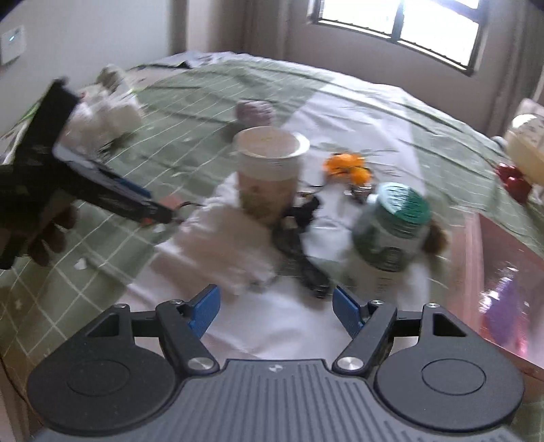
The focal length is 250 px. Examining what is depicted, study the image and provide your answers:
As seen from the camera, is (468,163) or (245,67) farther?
(245,67)

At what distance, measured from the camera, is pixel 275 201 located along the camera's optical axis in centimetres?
26.9

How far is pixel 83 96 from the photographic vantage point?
476mm

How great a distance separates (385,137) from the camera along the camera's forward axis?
0.509 metres

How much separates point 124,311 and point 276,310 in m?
0.165

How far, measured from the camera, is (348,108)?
0.632 m

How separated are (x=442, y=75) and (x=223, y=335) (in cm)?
214.3

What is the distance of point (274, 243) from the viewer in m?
0.279

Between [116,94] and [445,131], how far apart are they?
42.61 inches

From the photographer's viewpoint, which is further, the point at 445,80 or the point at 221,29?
the point at 221,29

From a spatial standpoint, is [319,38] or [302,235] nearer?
[302,235]

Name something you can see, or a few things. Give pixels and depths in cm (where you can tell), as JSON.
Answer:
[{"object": "open beige jar", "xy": [270, 173], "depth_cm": 24.3}, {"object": "green-lidded jar", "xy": [390, 231], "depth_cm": 23.0}, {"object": "pink box", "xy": [503, 272]}]

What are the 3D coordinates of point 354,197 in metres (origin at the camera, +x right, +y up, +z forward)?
(0.112, 0.045, 0.347)

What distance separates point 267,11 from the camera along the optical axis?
149.8cm

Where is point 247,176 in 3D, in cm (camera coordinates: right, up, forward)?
(-2.9, 5.3, 25.3)

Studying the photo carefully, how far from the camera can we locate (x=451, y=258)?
11.26 inches

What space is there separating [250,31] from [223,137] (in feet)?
6.408

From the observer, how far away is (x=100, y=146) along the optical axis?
344 mm
